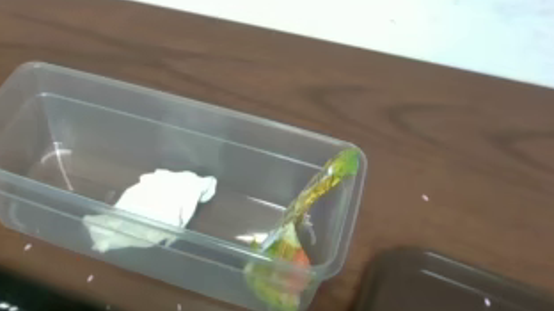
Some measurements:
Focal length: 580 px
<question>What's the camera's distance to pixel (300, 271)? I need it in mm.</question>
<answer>408 millimetres.</answer>
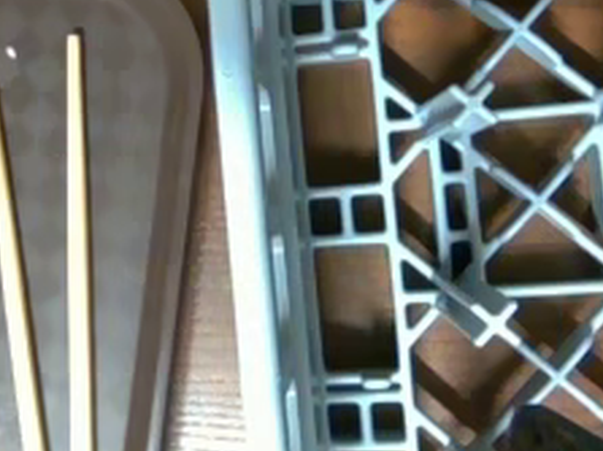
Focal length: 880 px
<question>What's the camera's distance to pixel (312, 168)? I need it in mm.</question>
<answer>306 millimetres.</answer>
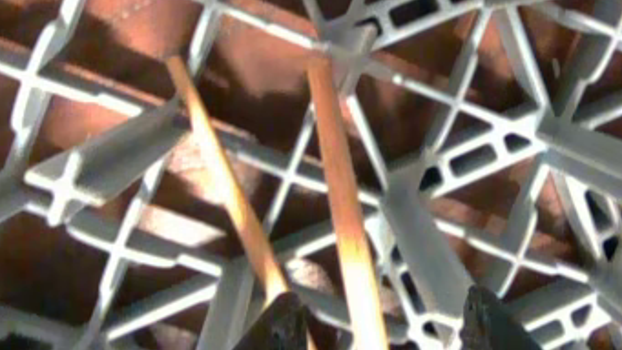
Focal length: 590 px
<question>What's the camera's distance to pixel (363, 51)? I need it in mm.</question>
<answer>97 millimetres.</answer>
